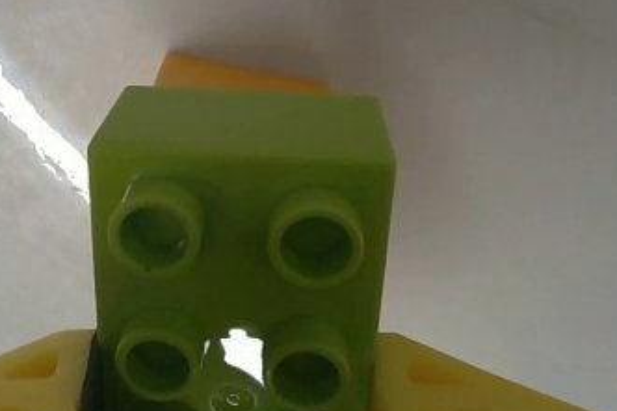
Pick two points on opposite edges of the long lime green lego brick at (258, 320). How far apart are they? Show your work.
Real size ≈ 3.0 cm
Edges: (99, 320), (376, 320)
Size in pixels = 376 - 99 = 277 px
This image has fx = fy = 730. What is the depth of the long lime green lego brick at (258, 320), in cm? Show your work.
Depth = focal length * real size / size in pixels = 730 * 3.0 / 277 = 7.9 cm
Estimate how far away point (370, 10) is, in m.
0.13
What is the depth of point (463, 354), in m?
0.16
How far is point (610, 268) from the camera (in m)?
0.15
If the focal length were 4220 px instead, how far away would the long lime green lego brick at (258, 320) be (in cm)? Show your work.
Depth = focal length * real size / size in pixels = 4220 * 3.0 / 277 = 45.7 cm
